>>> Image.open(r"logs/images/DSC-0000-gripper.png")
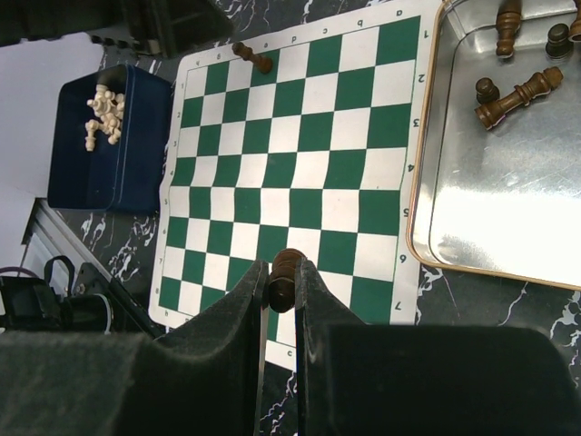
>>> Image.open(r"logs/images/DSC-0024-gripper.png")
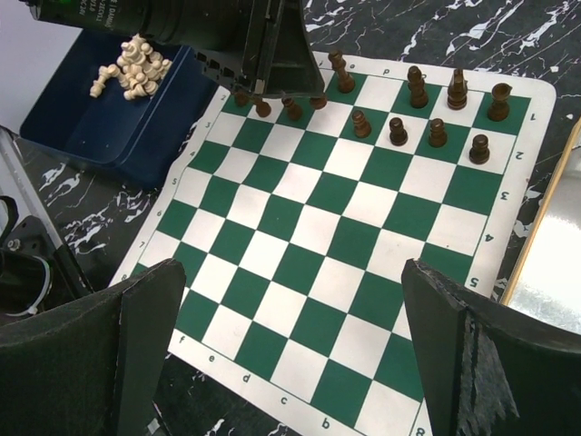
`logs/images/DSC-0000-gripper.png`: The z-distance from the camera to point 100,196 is 59.2 cm.
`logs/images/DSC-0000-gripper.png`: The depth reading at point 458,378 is 3.1 cm.
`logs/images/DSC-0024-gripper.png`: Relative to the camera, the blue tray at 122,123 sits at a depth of 49.6 cm.
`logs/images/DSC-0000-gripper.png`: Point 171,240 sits 48.4 cm from the camera.
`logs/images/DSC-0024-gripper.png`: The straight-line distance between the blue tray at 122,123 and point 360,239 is 34.4 cm.
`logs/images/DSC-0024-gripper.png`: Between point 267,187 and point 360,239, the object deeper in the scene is point 267,187.
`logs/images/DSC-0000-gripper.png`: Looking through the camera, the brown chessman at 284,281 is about 13.4 cm away.
